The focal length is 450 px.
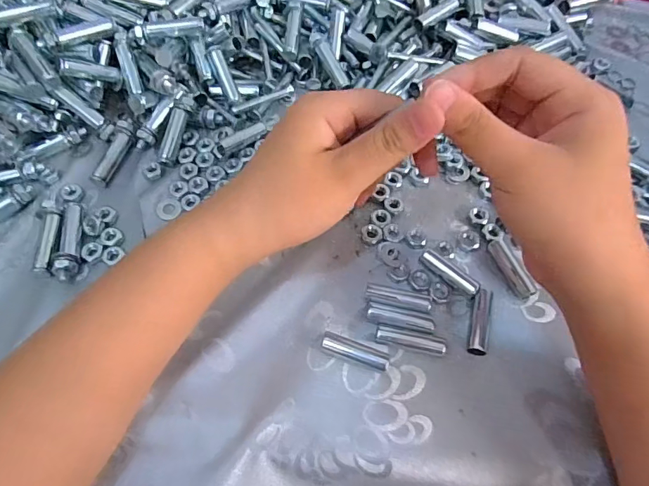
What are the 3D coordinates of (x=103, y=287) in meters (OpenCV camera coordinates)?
(-0.102, 0.021, 0.206)

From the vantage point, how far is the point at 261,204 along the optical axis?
20.9 centimetres

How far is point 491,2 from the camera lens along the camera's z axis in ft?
1.239

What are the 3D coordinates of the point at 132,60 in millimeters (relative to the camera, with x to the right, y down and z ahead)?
(-143, -135, 333)

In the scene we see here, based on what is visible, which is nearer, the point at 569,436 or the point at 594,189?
the point at 594,189

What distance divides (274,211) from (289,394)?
0.106 m

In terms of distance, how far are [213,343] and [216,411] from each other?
0.038 m

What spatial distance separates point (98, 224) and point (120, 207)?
1.8 centimetres

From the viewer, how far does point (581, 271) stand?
194 millimetres

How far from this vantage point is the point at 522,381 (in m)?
0.258

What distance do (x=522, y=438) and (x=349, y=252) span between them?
0.141 m

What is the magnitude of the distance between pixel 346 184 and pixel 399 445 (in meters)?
0.140

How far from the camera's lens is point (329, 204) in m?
0.214

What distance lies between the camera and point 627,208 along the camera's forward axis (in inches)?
7.57

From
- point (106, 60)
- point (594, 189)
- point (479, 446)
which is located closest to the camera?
point (594, 189)

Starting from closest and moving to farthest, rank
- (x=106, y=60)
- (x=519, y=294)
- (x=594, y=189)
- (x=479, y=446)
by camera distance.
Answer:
1. (x=594, y=189)
2. (x=479, y=446)
3. (x=519, y=294)
4. (x=106, y=60)

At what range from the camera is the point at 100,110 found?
13.34 inches

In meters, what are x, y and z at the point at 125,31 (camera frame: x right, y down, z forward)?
(-0.149, -0.159, 0.335)

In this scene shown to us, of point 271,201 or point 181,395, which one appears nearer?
point 271,201

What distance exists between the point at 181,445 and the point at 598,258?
221 mm

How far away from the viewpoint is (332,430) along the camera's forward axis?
24.2cm

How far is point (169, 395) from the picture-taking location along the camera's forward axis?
247 mm
